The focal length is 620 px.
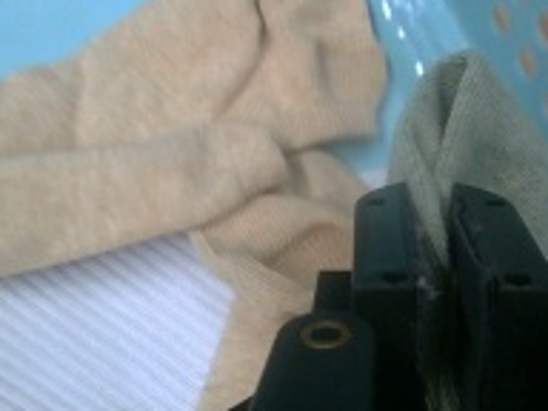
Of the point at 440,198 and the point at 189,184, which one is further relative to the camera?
the point at 189,184

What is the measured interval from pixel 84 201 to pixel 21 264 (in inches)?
0.80

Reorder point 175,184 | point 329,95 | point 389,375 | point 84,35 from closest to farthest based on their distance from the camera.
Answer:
point 389,375
point 175,184
point 329,95
point 84,35

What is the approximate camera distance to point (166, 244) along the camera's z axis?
0.154 metres

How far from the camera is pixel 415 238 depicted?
0.087 meters

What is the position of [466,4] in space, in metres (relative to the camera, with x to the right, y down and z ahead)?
(0.059, -0.061, 0.182)

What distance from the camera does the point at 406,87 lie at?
18.5cm

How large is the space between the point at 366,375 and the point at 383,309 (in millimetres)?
14

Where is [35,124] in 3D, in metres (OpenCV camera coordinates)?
(-0.062, -0.022, 0.175)

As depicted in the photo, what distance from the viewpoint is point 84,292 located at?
0.155 m

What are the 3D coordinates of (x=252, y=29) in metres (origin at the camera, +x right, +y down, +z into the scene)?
(-0.005, -0.050, 0.181)

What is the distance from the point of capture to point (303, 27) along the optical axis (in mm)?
182

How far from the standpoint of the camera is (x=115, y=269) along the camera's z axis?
0.155m

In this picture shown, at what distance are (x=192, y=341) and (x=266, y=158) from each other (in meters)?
0.046

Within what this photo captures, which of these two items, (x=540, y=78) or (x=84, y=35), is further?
(x=84, y=35)

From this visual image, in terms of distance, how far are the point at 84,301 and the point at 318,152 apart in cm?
6.9

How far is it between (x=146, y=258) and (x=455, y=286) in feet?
0.294

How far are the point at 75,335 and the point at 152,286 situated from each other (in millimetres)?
21

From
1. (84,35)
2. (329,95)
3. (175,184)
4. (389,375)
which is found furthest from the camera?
(84,35)

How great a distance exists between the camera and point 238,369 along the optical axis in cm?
13.6

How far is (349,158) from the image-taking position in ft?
0.578

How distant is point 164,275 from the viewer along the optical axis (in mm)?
153

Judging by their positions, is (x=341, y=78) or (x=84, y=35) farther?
(x=84, y=35)
